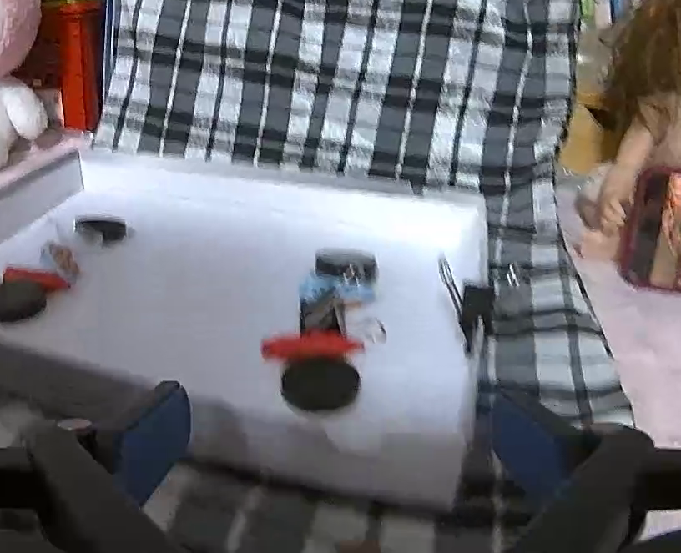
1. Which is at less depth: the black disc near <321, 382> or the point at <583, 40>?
the black disc near <321, 382>
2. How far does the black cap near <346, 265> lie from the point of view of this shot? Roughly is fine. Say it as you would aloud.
thirteen inches
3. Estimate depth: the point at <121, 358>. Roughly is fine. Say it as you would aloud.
eleven inches
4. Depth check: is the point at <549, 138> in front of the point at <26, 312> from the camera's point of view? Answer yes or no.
no
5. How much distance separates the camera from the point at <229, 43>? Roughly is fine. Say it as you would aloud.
nineteen inches
